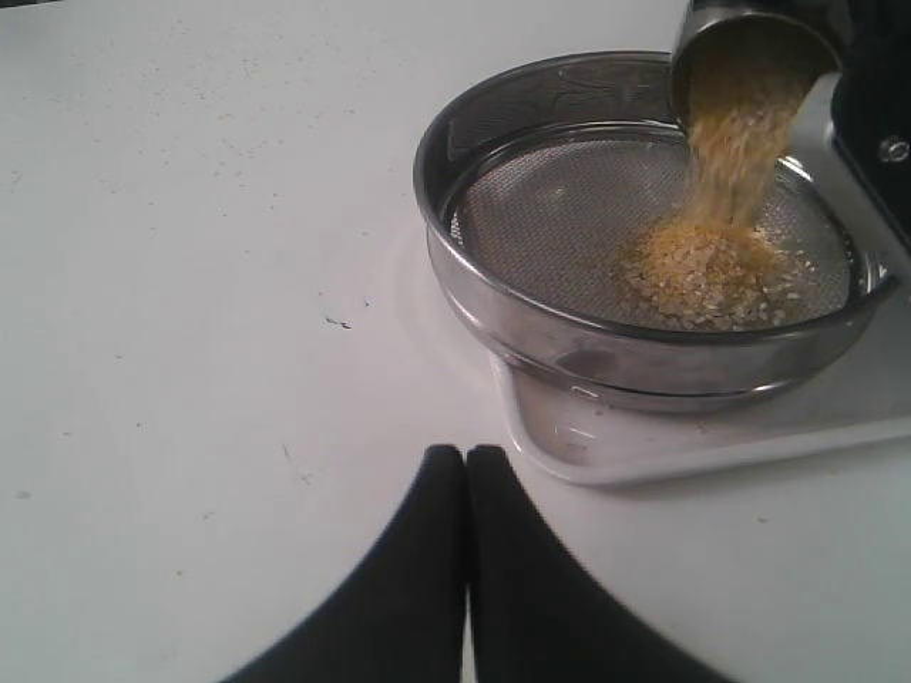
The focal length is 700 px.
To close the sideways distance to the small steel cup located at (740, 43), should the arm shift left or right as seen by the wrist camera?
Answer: Right.
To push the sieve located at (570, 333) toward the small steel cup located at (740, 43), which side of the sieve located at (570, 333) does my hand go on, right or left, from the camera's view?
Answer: Left.
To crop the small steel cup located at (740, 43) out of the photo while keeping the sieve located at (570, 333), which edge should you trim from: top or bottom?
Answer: Top.
